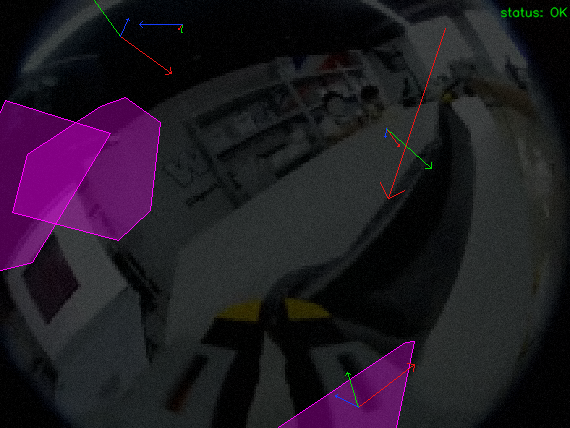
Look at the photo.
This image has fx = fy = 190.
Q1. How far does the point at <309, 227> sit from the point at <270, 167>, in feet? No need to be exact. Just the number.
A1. 7

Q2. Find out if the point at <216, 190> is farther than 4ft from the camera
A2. yes

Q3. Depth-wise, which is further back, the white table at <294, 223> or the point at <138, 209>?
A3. point at <138, 209>

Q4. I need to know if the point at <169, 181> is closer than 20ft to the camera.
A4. yes

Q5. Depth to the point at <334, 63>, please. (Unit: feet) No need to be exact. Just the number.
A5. 12

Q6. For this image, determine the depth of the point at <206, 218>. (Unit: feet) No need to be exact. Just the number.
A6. 8

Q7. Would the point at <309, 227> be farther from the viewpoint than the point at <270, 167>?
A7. no

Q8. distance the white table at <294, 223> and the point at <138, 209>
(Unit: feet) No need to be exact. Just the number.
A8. 8

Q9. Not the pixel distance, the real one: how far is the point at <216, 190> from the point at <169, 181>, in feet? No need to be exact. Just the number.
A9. 2

